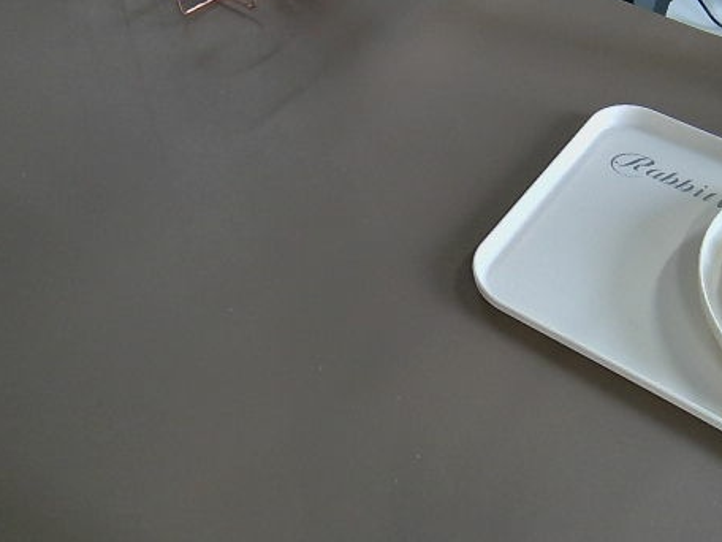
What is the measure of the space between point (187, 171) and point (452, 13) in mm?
281

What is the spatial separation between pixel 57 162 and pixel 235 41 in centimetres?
18.2

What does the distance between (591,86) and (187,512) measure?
43.4 centimetres

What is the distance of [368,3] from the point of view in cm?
65.7

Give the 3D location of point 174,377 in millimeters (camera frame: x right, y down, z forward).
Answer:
(-105, 61, 418)

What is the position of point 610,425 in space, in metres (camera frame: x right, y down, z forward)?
(0.136, 0.084, 0.390)

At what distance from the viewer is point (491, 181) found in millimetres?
513

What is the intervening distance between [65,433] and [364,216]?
0.738 ft

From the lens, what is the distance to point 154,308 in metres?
0.45

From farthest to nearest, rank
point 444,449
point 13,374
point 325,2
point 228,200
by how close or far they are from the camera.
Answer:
point 325,2
point 228,200
point 13,374
point 444,449

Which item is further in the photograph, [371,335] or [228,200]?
[228,200]

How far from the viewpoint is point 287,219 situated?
0.49 meters

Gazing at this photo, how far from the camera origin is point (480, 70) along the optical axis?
59.4 centimetres

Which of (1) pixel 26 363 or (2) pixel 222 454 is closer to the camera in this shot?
(2) pixel 222 454

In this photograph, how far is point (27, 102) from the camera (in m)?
0.58

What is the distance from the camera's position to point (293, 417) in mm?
399

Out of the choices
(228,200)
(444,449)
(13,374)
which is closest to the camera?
(444,449)

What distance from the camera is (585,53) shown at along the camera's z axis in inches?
23.84

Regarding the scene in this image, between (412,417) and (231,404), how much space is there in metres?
0.10

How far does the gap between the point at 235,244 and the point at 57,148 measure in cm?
16.8

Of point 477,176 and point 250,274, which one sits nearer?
point 250,274

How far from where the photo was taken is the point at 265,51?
61.6 cm

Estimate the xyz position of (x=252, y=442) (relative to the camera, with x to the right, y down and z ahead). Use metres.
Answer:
(-0.058, 0.092, 0.391)
